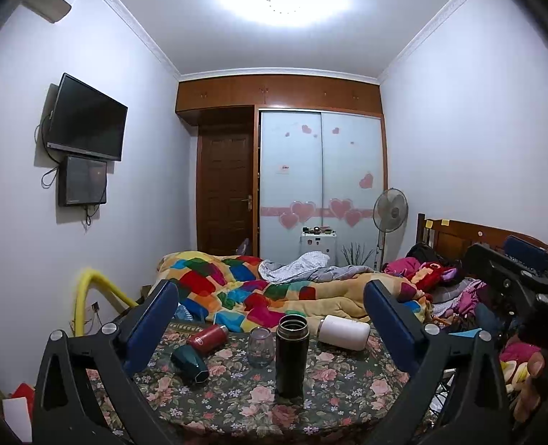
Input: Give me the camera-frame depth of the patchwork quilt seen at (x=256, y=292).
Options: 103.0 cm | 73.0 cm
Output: 103.0 cm
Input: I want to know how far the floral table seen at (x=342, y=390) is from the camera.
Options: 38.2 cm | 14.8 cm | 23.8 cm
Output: 38.2 cm
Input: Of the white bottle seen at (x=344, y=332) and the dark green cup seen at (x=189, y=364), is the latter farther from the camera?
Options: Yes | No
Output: No
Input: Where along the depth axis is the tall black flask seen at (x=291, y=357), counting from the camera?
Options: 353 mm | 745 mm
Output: 353 mm
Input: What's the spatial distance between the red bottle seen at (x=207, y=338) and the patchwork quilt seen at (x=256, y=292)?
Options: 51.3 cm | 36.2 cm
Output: 51.3 cm
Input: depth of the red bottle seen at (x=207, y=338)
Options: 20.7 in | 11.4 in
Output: 20.7 in
